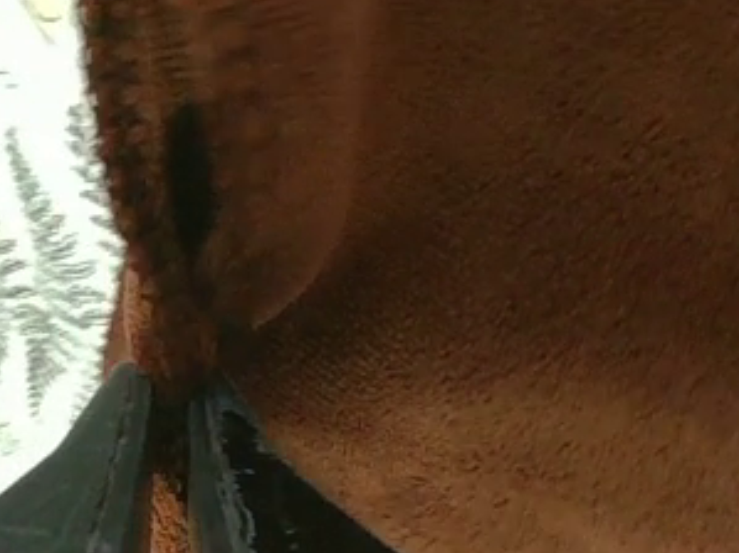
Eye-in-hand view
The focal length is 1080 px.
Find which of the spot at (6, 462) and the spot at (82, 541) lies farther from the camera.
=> the spot at (6, 462)
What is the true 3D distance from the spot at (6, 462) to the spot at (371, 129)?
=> about 167 mm
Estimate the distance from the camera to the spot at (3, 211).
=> about 207 mm
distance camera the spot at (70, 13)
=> about 172 mm
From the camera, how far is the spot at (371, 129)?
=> about 133 mm
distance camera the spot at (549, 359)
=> about 136 mm
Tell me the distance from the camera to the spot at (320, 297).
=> about 147 mm
